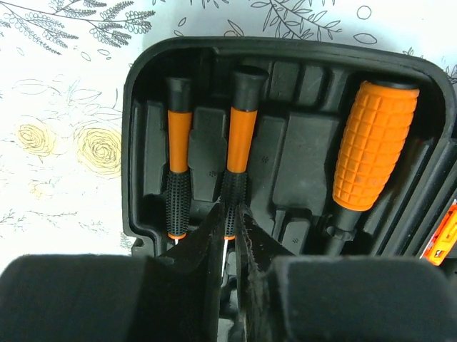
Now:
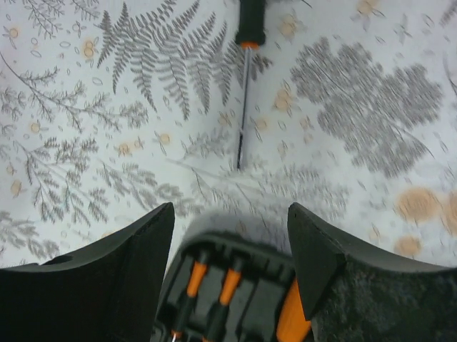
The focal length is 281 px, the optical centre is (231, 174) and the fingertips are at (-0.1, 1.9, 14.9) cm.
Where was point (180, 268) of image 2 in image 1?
[144, 130]
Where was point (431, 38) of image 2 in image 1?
out of view
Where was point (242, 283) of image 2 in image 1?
[261, 130]
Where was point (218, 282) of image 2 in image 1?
[218, 138]
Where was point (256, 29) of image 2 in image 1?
out of view
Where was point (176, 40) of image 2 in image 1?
out of view
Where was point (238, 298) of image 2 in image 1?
[258, 157]
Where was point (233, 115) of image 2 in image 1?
out of view
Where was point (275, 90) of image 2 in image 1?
out of view
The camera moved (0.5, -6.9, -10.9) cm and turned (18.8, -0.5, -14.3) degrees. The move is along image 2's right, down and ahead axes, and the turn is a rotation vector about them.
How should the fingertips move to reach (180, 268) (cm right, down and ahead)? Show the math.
Match in image 1: (144, 130)
Lens distortion: small
Without the rotation = (144, 130) rotated by (-18.8, 0.5, 14.3) degrees = (149, 202)
Parallax in y = 202 - 268 = -66 px
Pixels from centre = 202 - 174 = 28 px
Depth = (focal length * move down - pixels from centre * move ahead) / parallax = (281 * (-6.9) - 28 * (-10.9)) / (-66) = (-1938.9 - (-305.2)) / (-66) = -1633.7 / (-66) = 24.8 cm
Right of the camera = (x - centre x) * depth / focal length = (180 - 231) * 24.8 / 281 = -4.5 cm
Down from the camera = (y - centre y) * depth / focal length = (268 - 174) * 24.8 / 281 = 8.3 cm
From the fingertips = (right, down, depth) - fingertips = (-4.5, 8.3, 24.8) - (-0.1, 1.9, 14.9) = (-4.4, 6.4, 9.9) cm
Between the fingers? no
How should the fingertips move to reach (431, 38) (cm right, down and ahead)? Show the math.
Match in image 1: out of view, so can't triangulate
Depth ≈ 21.2 cm
Right of the camera ≈ 15.4 cm
Down from the camera ≈ -10.5 cm
From the fingertips = (right, down, depth) - fingertips = (15.4, -10.5, 21.2) - (-0.1, 1.9, 14.9) = (15.5, -12.4, 6.3) cm
Between the fingers? no
